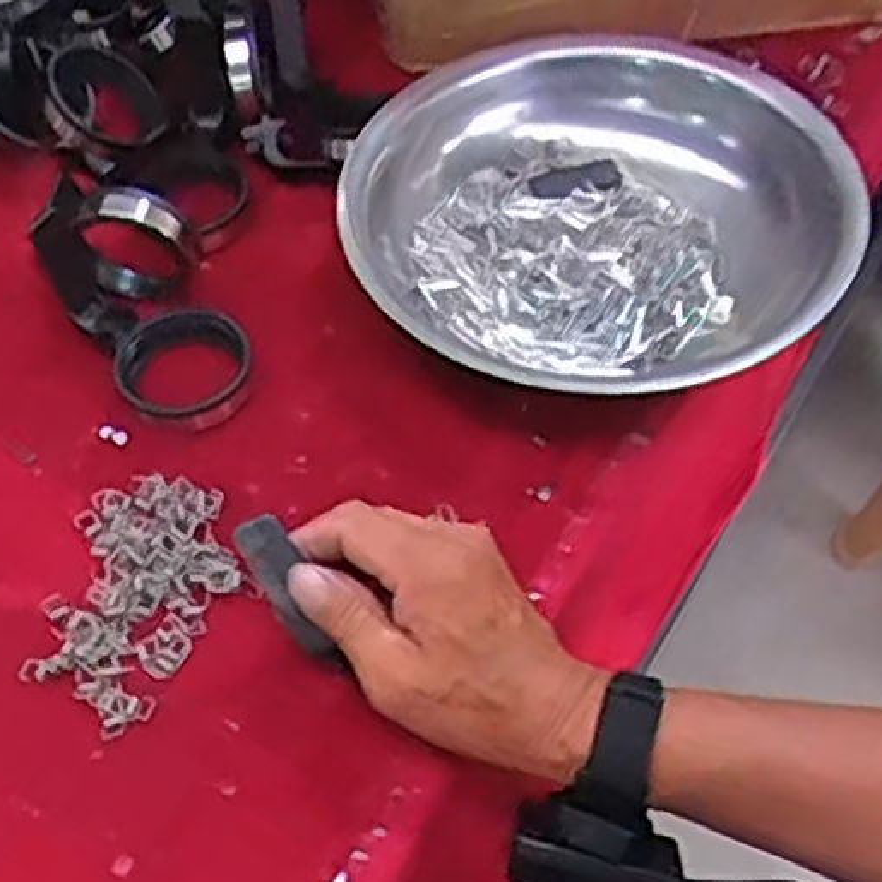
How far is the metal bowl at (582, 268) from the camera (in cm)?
60.0
